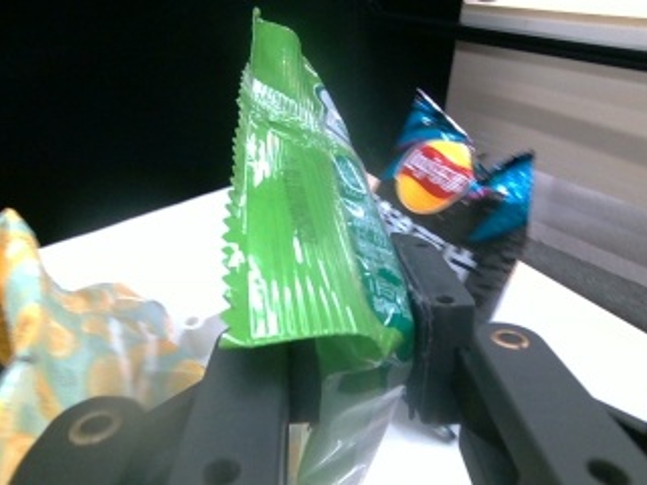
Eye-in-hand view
1. Is the green packet at <312, 243> more remote from the camera than the spot at <31, 285>?
No
2. What's the camera depth reading for the blue bag at <447, 178> (cm)?
26.9 centimetres.
3. closer to camera: the spot at <53, 255> or the spot at <427, 69>?
The closer one is the spot at <53, 255>.
4. Between the spot at <199, 104> and the spot at <314, 265>, what's closest to the camera?
That's the spot at <314, 265>.
5. please estimate depth for the spot at <508, 314>
In cm, please.
About 39.9 centimetres from the camera.
6. Depth to the spot at <53, 352>, please. In cm, please.
It's 22.2 centimetres away.
